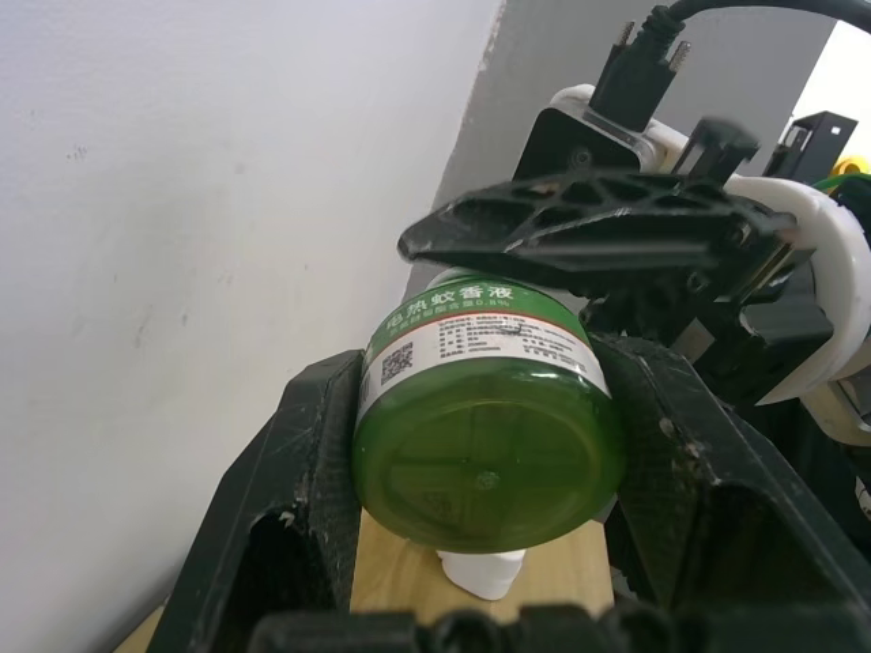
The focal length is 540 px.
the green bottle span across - 38 mm
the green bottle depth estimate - 75 mm
